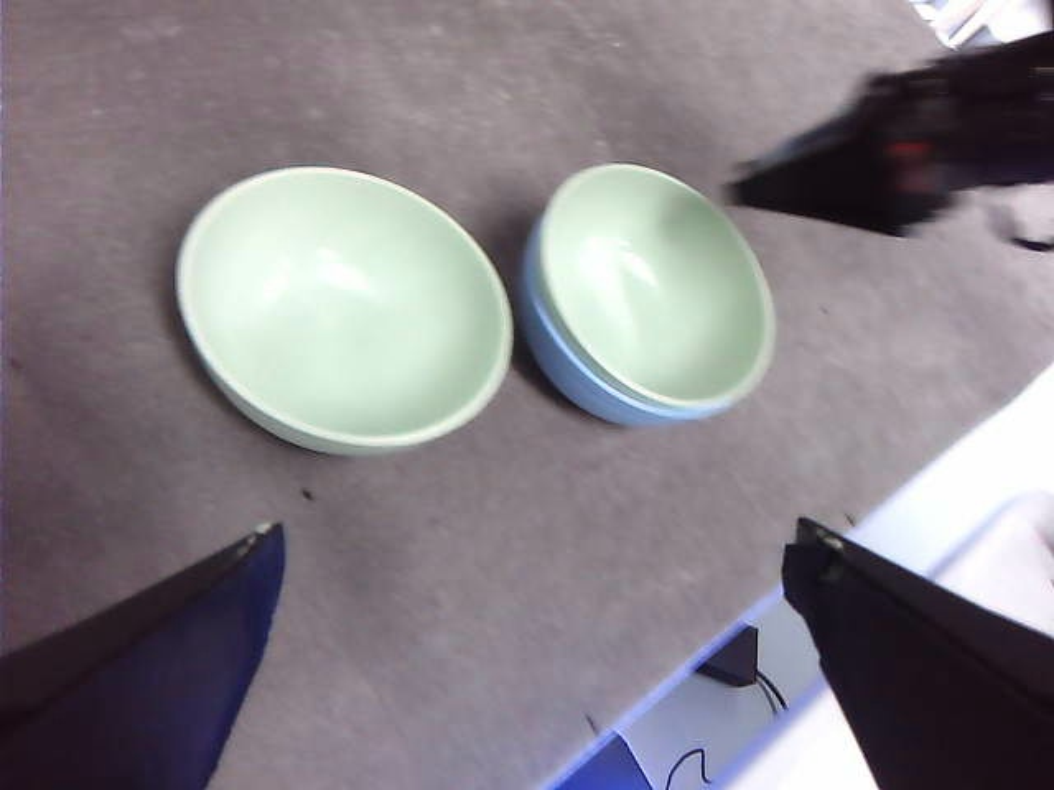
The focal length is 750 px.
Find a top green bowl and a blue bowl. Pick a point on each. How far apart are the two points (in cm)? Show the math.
Top green bowl: pixel (652, 280), depth ≈ 46.0 cm
Blue bowl: pixel (562, 362), depth ≈ 37.8 cm
Offset across the image ≈ 8.0 cm
Depth offset = 46.0 - 37.8 = 8.2 cm
Distance = √(offset across the image² + depth offset²) = √(8.0² + 8.2²) = 11.5 cm
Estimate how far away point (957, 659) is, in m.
0.088
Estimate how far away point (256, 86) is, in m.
0.422
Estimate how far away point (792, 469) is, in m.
0.466
